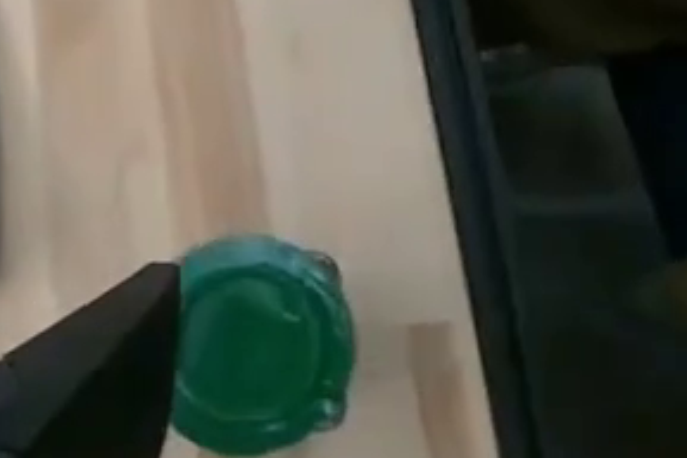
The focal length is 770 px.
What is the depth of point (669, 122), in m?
0.47
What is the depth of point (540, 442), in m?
0.25
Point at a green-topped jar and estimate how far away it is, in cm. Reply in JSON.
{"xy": [257, 347], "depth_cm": 15.6}
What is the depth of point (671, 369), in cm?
7.2
